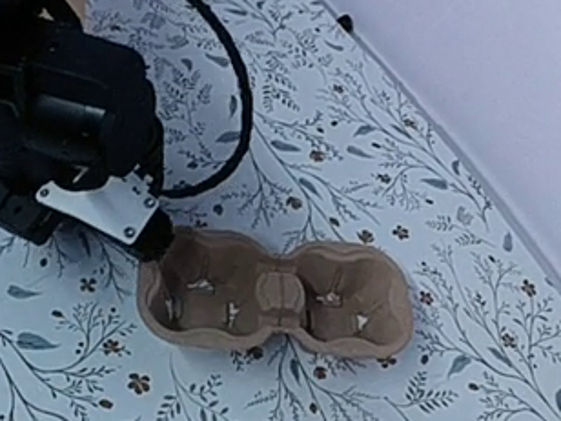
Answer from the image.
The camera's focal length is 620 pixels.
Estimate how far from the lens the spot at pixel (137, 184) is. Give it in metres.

I'd say 0.405 metres.

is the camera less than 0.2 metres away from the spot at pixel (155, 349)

no

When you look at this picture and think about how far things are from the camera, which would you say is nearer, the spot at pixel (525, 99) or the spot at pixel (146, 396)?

The spot at pixel (146, 396) is closer to the camera.

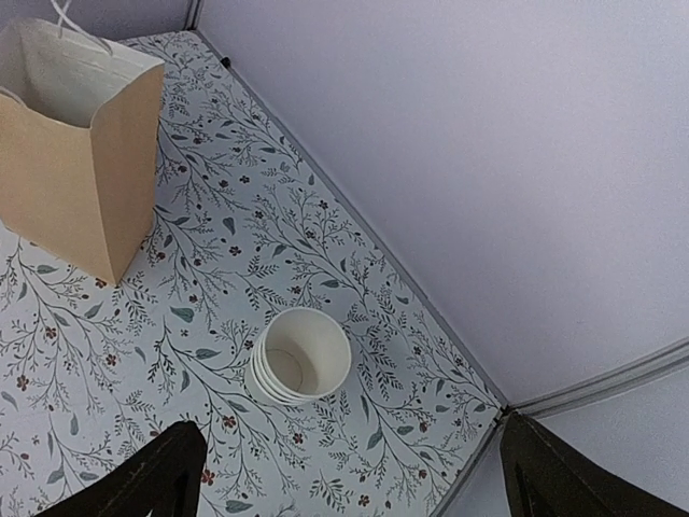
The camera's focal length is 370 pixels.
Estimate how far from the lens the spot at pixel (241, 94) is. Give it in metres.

I'd say 0.707 metres.

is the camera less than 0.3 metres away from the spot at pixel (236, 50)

no

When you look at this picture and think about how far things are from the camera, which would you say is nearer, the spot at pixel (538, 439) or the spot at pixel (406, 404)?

The spot at pixel (538, 439) is closer to the camera.

